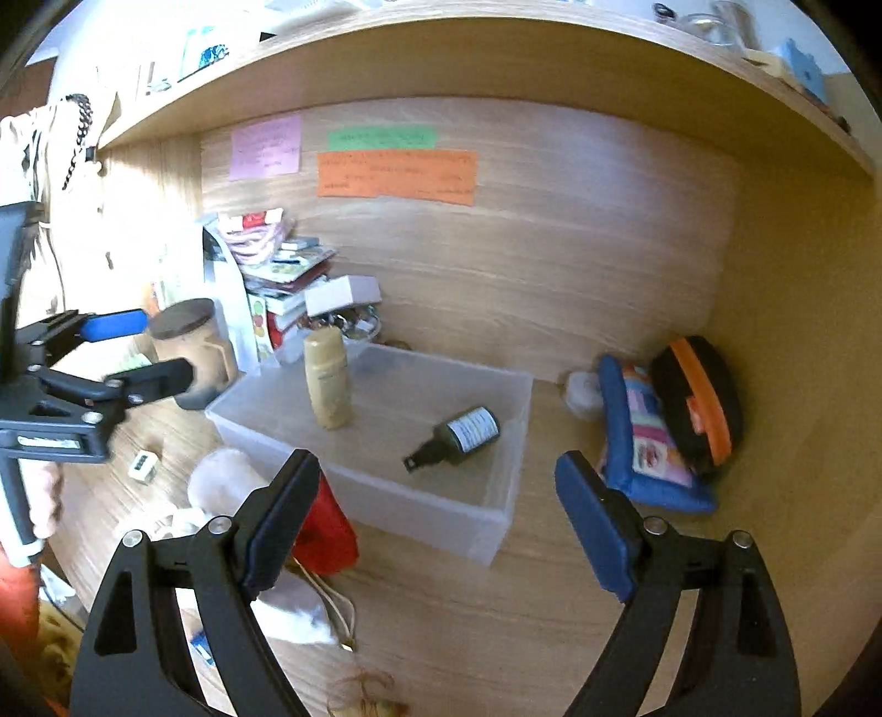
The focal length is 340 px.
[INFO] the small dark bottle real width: 39 mm
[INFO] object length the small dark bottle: 92 mm
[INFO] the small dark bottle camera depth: 300 mm
